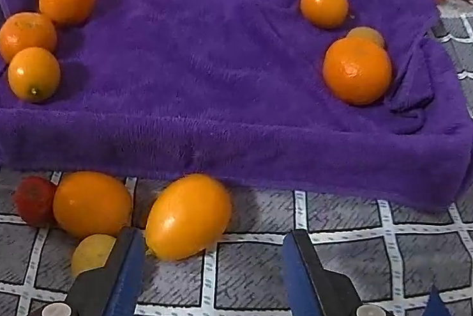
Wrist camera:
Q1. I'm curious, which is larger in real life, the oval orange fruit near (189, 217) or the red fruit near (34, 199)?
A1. The oval orange fruit

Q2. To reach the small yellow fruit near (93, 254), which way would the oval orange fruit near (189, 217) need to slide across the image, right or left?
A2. Left

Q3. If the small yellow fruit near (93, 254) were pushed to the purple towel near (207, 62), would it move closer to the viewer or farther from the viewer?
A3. Farther

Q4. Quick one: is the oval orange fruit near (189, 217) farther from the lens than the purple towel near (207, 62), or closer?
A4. Closer

